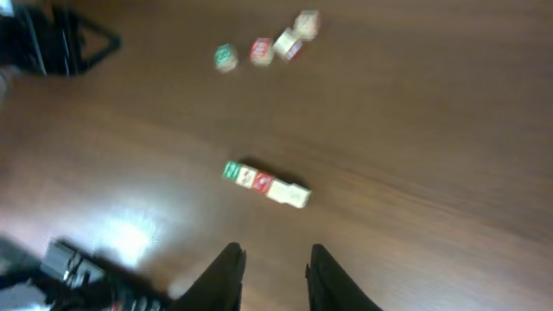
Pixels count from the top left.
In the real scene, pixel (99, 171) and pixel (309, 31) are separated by 53.8 centimeters, point to point.
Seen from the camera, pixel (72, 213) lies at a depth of 63.8 centimeters.
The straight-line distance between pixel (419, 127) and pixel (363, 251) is 21.4 centimeters.
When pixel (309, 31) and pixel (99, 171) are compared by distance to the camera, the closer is pixel (309, 31).
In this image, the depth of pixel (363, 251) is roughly 44.0 centimeters.
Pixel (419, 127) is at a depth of 43.7 centimeters.
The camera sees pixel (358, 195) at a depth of 45.3 centimeters.
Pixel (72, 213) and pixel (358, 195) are 63.2 centimeters apart.
